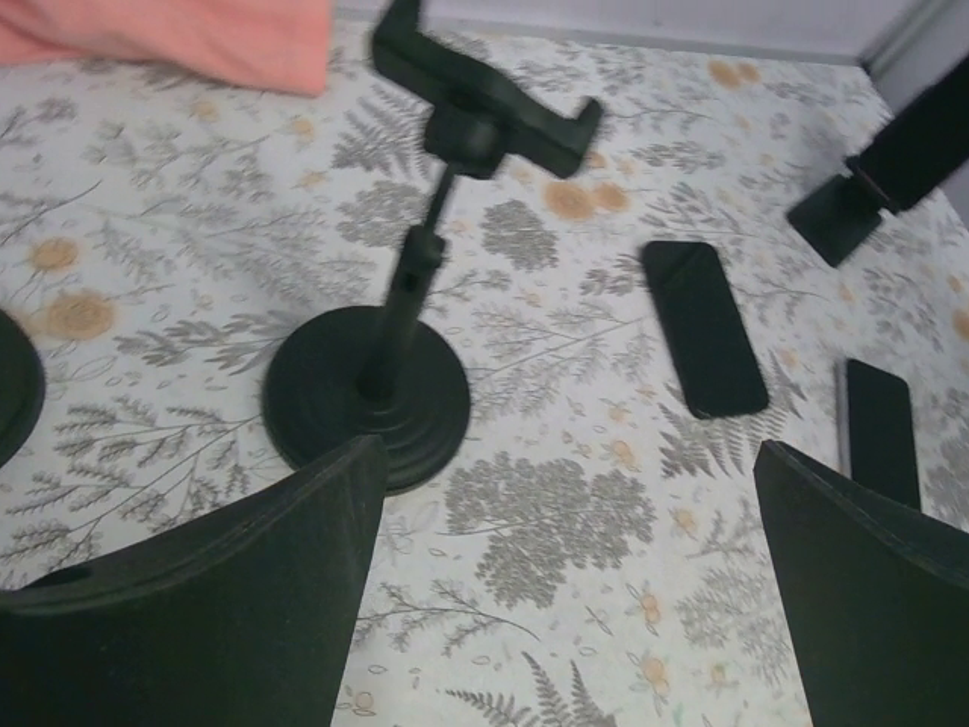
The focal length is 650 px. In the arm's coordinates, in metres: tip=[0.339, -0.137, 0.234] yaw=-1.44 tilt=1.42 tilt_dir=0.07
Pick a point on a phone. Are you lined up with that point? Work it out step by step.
Phone: at (710, 352)
Going straight down, the gripper lands at: (403, 617)
Error right in the picture ≈ 0.195 m
Error up in the picture ≈ 0.198 m
Picture right, in the arm's axes = (cos(yaw), sin(yaw)) = (cos(-1.44), sin(-1.44)) = (0.130, -0.991)
Picture up, in the arm's axes = (-sin(yaw), cos(yaw)) = (0.991, 0.130)
Move = error right × picture right + error up × picture up = 0.195 × (0.130, -0.991) + 0.198 × (0.991, 0.130) = (0.222, -0.168) m
Target = tip + move = (0.339, -0.137) + (0.222, -0.168) = (0.561, -0.305) m
Length of the move = √(0.222² + (-0.168)²) = 0.278 m
Lined up (within 0.02 m)? 0.278 ≥ 0.02, so no
